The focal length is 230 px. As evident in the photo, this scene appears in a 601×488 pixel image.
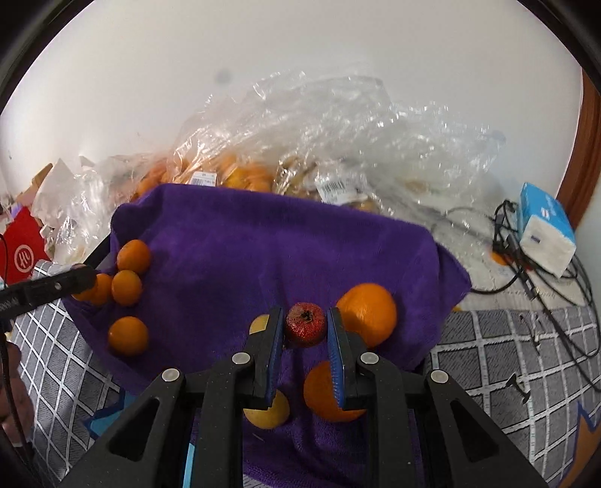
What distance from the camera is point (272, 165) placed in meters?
0.280

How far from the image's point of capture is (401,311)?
150mm

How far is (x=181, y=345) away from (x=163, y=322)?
0.096 feet

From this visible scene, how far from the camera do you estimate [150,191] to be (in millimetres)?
254

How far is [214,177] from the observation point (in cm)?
26.4

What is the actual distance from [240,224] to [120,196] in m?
0.207

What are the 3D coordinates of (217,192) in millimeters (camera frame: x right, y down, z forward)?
(-99, -71, 240)

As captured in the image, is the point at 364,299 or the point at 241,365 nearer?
the point at 241,365

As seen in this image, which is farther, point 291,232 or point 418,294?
point 291,232

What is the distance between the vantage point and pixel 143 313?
0.545 feet

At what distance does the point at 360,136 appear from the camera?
0.791 feet

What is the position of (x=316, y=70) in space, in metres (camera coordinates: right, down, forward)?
(0.015, -0.256, 0.244)

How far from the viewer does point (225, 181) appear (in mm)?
260

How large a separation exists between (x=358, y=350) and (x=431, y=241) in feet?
0.436

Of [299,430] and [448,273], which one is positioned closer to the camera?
[299,430]

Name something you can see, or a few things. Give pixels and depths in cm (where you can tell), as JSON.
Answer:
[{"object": "blue-white box", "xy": [544, 229]}, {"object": "red bag", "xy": [22, 251]}, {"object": "small red fruit", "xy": [305, 324], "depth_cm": 10.8}, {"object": "purple cloth", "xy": [263, 247], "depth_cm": 21.8}]

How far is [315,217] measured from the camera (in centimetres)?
21.3

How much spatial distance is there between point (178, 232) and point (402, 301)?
24.2cm
